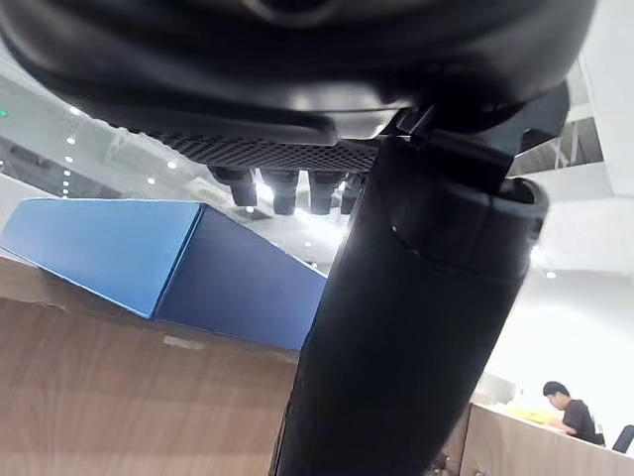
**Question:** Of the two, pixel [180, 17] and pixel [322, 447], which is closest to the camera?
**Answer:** pixel [180, 17]

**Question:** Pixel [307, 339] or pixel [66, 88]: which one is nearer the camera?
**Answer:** pixel [66, 88]

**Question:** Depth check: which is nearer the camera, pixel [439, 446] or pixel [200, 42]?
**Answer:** pixel [200, 42]

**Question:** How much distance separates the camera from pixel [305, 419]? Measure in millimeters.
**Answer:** 61

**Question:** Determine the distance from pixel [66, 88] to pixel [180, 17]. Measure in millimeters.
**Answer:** 23

